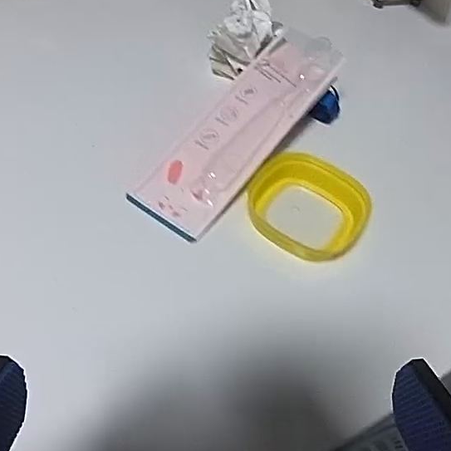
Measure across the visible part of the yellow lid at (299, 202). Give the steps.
Physical span: about 7.5 cm
Endpoints: (254, 176), (358, 236)
Apparent span = sqrt((358 - 254)^2 + (236 - 176)^2) = 120 px
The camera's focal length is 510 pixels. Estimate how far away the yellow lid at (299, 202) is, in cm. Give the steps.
Depth = focal length * physical span / apparent span = 510 * 7.5 / 120 = 31.9 cm
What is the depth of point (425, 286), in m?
0.292
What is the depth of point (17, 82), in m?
0.368
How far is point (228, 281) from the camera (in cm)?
27.9
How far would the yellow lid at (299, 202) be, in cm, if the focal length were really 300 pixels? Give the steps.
Depth = focal length * physical span / apparent span = 300 * 7.5 / 120 = 18.8 cm
